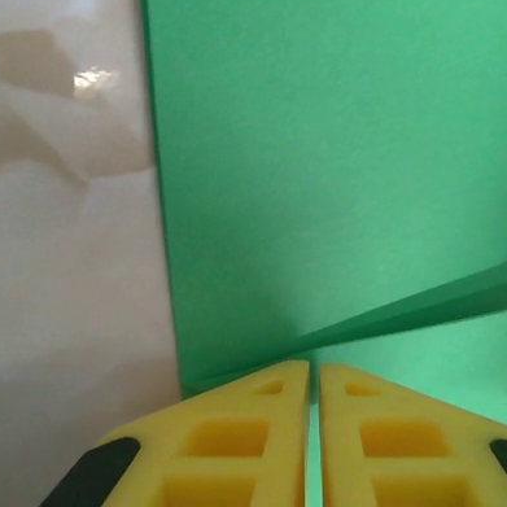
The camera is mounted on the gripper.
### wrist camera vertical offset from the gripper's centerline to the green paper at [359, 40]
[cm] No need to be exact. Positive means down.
-6

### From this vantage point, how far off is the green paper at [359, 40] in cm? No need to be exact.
9

